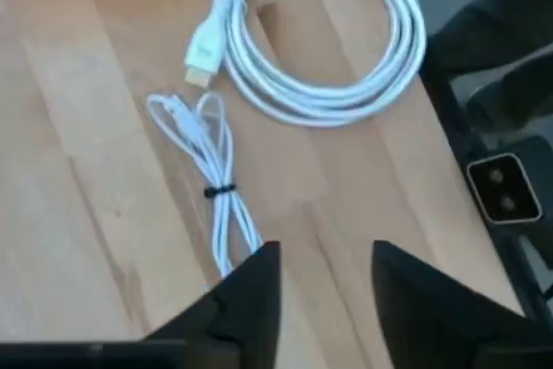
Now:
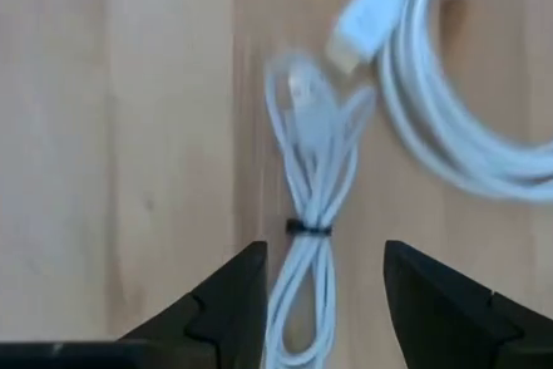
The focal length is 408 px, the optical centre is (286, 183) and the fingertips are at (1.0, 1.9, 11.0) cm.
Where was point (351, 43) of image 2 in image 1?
[198, 67]
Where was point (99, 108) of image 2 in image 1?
[63, 167]
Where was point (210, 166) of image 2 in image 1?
[145, 175]
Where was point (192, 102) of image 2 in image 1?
[118, 141]
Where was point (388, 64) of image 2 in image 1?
[233, 69]
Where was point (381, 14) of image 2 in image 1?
[211, 42]
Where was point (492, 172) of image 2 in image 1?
[334, 107]
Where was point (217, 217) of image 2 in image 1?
[164, 207]
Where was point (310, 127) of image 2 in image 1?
[189, 129]
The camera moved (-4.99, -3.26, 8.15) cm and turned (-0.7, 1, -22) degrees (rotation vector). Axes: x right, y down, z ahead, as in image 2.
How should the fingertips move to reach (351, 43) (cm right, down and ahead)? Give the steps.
Same point in image 1: (198, 67)
Lens distortion: small
Corrected for the turn = (198, 67) rotated by (0.7, -1, 22) degrees = (242, 35)
Shift in x = 242 - 351 = -109 px
Pixels from centre = 242 - 286 = -44 px
Depth = (focal length * move right - pixels from centre * move ahead) / shift = (408 * (-4.99) - (-44) * 8.15) / (-109) = (-2035.92 - (-358.6)) / (-109) = -1677.32 / (-109) = 15.4 cm
Right of the camera = (x - centre x) * depth / focal length = (351 - 286) * 15.4 / 408 = 2.5 cm
Down from the camera = (y - centre y) * depth / focal length = (43 - 183) * 15.4 / 408 = -5.3 cm
Offset = (right, down, depth) - fingertips = (2.5, -5.3, 15.4) - (1.0, 1.9, 11.0) = (1.5, -7.2, 4.4) cm
If I closed now, would that point be between the fingertips? no
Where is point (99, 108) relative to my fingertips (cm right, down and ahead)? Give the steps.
Same point in image 1: (63, 167)
Lens distortion: small
Corrected for the turn = (63, 167) rotated by (0.7, -1, 22) degrees = (77, 77)
Shift in y = 77 - 108 = -31 px
Pixels from centre = 77 - 183 = -106 px
Depth = (focal length * move down - pixels from centre * move ahead) / shift = (408 * (-3.26) - (-106) * 8.15) / (-31) = (-1330.08 - (-863.9)) / (-31) = -466.18 / (-31) = 15.0 cm
Right of the camera = (x - centre x) * depth / focal length = (99 - 286) * 15.0 / 408 = -6.9 cm
Down from the camera = (y - centre y) * depth / focal length = (108 - 183) * 15.0 / 408 = -2.8 cm
Offset = (right, down, depth) - fingertips = (-6.9, -2.8, 15.0) - (1.0, 1.9, 11.0) = (-7.9, -4.7, 4.0) cm
If I closed now, would that point be between the fingertips? no
